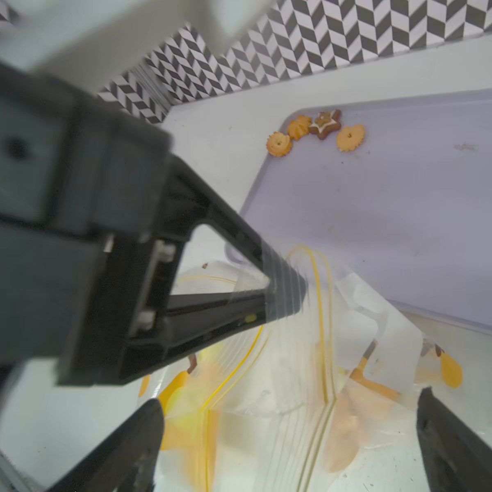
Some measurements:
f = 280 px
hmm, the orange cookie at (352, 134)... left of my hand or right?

Right.

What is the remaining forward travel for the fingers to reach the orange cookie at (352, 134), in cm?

34.4 cm.

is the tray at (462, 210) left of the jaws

No.

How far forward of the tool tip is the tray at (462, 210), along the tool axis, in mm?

206 mm.

